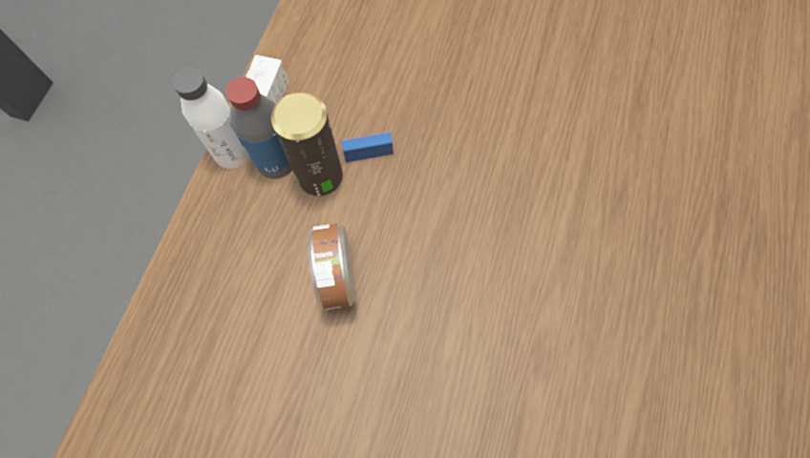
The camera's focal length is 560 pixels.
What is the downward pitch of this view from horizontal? 68°
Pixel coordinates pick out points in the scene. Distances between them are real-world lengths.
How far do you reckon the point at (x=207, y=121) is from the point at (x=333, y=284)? 21.5 centimeters
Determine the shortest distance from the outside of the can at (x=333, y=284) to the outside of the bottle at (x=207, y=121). 14.2 centimeters
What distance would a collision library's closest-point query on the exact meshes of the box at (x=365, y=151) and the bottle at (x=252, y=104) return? 5.6 centimeters
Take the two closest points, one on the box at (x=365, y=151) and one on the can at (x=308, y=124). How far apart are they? 0.8 centimeters
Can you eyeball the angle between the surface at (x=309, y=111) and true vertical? 90°
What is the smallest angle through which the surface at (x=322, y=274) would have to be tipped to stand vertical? 63°
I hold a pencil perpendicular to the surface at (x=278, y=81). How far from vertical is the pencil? 89°
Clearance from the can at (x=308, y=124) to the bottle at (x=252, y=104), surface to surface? 0.8 centimeters
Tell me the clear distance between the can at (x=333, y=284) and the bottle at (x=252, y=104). 9.7 centimeters
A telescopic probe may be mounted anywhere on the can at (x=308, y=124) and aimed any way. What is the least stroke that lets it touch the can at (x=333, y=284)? 5.6 centimeters
